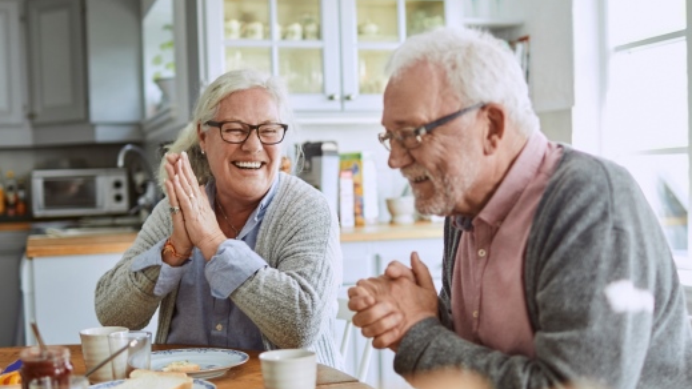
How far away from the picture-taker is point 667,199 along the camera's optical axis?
3.37 m

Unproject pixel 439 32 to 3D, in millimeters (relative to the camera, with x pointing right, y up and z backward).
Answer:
(142, 248, -1374)

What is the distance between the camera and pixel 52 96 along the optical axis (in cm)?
562

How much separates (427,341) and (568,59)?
2.64 metres

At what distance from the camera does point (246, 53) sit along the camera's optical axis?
387cm

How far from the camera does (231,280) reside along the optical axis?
1799mm

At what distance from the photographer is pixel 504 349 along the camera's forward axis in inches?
52.7

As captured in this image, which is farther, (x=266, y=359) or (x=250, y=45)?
(x=250, y=45)

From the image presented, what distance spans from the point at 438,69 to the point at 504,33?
9.50ft

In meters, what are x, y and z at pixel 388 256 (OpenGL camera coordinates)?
(0.17, -0.25, -3.60)

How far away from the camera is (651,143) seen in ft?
11.4

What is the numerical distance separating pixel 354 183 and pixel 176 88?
102 cm

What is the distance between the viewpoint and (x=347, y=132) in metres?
4.17

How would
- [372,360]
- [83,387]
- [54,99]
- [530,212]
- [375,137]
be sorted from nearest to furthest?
[83,387] < [530,212] < [372,360] < [375,137] < [54,99]

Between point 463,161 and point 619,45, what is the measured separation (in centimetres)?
249

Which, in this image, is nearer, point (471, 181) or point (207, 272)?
point (471, 181)

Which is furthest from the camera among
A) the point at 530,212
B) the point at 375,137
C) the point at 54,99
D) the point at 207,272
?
the point at 54,99

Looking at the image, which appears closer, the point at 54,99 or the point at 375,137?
the point at 375,137

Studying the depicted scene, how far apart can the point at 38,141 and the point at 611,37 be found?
3.67 meters

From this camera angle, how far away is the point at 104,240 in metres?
3.51

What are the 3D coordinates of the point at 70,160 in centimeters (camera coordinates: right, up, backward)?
(-187, 23, -600)

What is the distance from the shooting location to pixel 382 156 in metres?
4.24

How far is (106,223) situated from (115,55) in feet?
3.48
